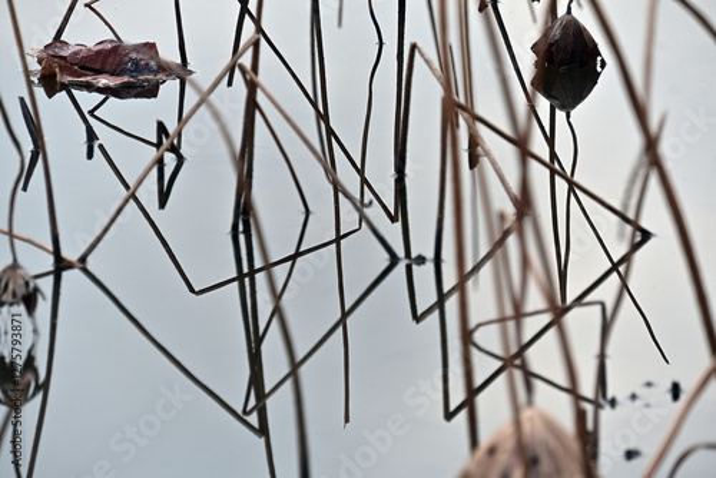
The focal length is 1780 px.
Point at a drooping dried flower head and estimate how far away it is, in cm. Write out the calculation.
Location: (566, 63)
Endpoints: (564, 110), (569, 9)
Span in pixels = √((569 - 564)² + (110 - 9)²) = 101 px
True span ≈ 11.1 cm
Depth = focal length · true span / span in pixels = 1780 · 11.1 / 101 = 195.6 cm
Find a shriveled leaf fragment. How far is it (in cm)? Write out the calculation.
Location: (105, 67)
Endpoints: (37, 63), (191, 72)
Span in pixels = √((191 - 37)² + (72 - 63)²) = 154 px
True span ≈ 16.9 cm
Depth = focal length · true span / span in pixels = 1780 · 16.9 / 154 = 195.3 cm
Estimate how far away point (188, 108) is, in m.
1.866
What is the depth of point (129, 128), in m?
1.831
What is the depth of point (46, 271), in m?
1.519
